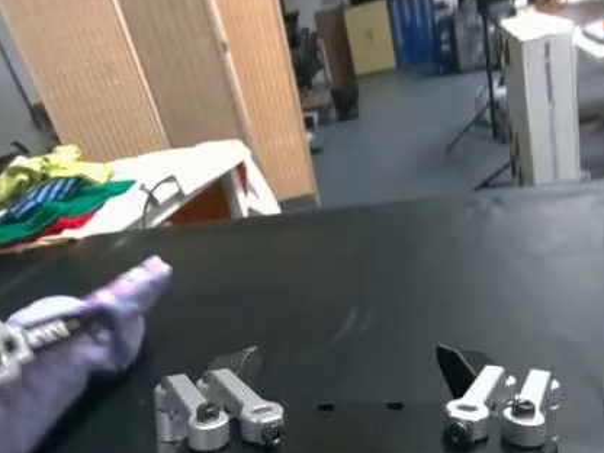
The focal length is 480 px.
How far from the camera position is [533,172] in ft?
4.074

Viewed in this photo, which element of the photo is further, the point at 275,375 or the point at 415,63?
the point at 415,63

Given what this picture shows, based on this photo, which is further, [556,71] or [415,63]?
[415,63]

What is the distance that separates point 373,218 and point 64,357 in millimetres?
375

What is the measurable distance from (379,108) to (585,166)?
118.29 inches

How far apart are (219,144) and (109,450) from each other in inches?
42.25

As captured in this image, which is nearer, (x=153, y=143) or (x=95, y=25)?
(x=95, y=25)

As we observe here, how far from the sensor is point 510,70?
143.3 cm

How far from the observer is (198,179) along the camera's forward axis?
1.152m

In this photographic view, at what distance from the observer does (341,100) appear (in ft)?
17.066

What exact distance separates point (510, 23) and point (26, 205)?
1.419 metres

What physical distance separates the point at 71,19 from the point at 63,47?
0.131 meters

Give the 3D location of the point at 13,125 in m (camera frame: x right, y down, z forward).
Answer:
(-2.323, -0.810, 3.982)

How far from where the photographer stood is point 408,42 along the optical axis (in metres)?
7.463

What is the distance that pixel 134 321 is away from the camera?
0.411 metres

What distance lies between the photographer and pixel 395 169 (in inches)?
129.52

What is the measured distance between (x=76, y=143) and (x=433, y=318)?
96.60 inches

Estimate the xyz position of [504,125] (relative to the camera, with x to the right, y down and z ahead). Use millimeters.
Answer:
(1433, -711, 3326)

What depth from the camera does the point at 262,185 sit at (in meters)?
1.410

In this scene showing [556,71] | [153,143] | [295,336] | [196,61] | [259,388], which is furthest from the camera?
[153,143]

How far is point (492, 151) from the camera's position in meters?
3.103

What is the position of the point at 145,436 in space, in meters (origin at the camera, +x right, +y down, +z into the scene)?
(-0.117, 0.158, 0.359)

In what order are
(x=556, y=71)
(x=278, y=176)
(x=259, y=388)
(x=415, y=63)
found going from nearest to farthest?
(x=259, y=388) → (x=556, y=71) → (x=278, y=176) → (x=415, y=63)
